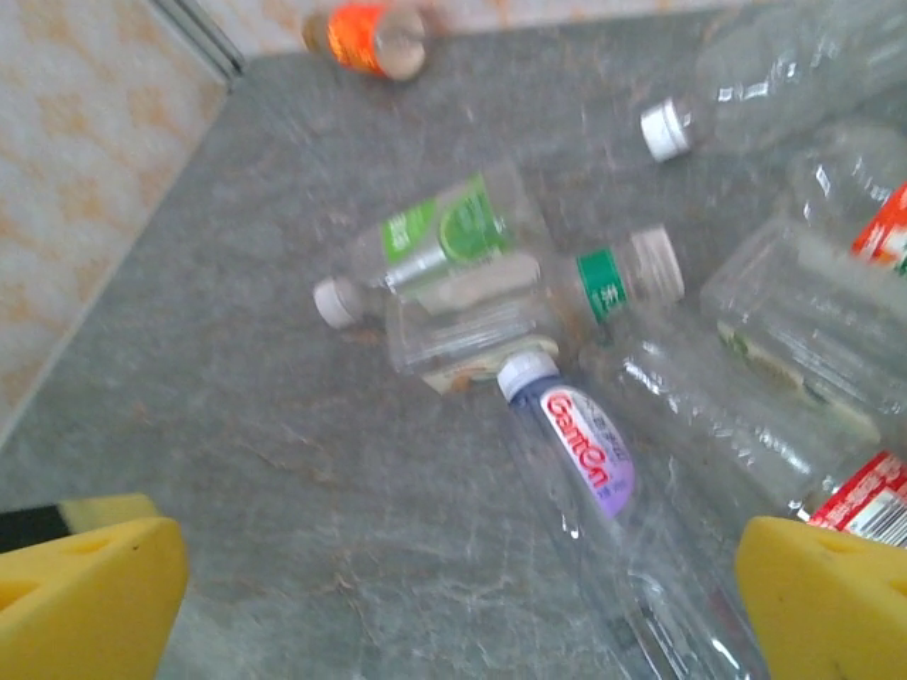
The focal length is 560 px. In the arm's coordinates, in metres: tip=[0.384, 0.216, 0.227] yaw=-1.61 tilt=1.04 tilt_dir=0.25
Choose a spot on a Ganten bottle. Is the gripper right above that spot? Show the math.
Ganten bottle: at (588, 454)
Going straight down, the gripper lands at: (651, 610)
Error right in the picture ≈ -0.009 m
Error up in the picture ≈ 0.061 m
Picture right, in the arm's axes = (cos(yaw), sin(yaw)) = (cos(-1.61), sin(-1.61)) = (-0.039, -0.999)
Picture up, in the arm's axes = (-sin(yaw), cos(yaw)) = (0.999, -0.039)
Move = error right * picture right + error up * picture up = -0.009 * (-0.039, -0.999) + 0.061 * (0.999, -0.039) = (0.061, 0.007) m
Target = tip + move = (0.384, 0.216) + (0.061, 0.007) = (0.445, 0.223) m
Length of the move = sqrt(0.061^2 + 0.007^2) = 0.061 m
Lined up (within 0.02 m)? 0.061 >= 0.02, so no
